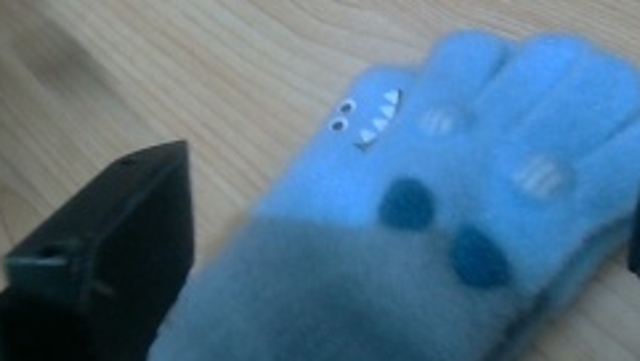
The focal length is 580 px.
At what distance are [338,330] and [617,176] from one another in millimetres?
74

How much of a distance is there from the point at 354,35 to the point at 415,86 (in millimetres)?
46

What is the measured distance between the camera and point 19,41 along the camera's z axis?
240 millimetres

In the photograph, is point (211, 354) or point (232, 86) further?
point (232, 86)

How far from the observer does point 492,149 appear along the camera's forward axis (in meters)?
0.14

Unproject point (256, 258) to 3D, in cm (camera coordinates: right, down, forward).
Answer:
(-1.5, 1.8, 13.8)

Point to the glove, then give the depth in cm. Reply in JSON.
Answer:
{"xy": [431, 242], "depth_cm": 13.2}

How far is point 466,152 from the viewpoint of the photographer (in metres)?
0.14

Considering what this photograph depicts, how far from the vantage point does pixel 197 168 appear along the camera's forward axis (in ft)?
0.60

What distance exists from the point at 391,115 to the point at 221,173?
5.9 centimetres

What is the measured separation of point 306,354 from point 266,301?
0.049 feet

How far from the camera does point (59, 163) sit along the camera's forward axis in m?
0.20

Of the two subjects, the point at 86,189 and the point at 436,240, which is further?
the point at 436,240

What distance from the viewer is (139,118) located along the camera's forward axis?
0.20m

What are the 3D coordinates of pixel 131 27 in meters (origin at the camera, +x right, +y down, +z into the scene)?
(-0.073, -0.059, 0.225)

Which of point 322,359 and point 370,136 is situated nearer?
point 322,359

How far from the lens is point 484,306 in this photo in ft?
0.41

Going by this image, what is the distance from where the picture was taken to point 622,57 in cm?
16.1
